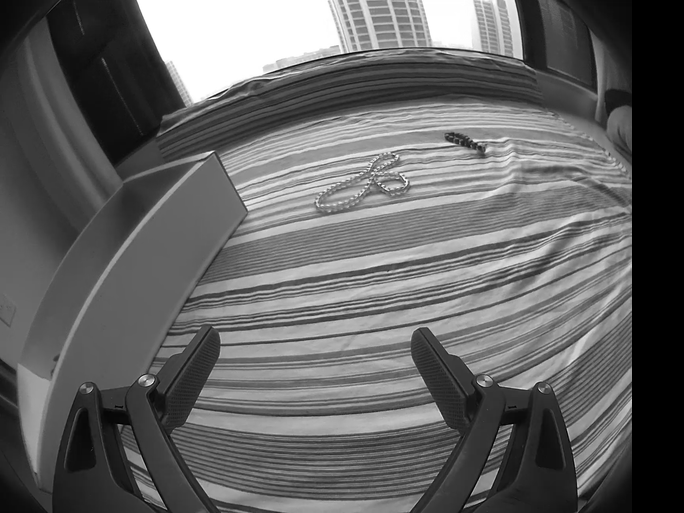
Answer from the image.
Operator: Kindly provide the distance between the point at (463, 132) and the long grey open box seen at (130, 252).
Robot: 0.495 m
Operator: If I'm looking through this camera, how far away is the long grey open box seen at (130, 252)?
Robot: 0.175 m
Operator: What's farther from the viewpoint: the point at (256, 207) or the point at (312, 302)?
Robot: the point at (256, 207)
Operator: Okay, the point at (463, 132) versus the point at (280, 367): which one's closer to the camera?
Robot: the point at (280, 367)
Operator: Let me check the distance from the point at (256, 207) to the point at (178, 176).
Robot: 0.120 m
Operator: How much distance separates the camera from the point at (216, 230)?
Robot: 0.270 m
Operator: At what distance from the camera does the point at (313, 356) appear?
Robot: 0.172 m
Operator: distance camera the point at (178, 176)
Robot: 0.277 m
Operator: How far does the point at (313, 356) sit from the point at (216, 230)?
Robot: 0.185 m
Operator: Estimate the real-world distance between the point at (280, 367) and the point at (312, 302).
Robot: 0.061 m
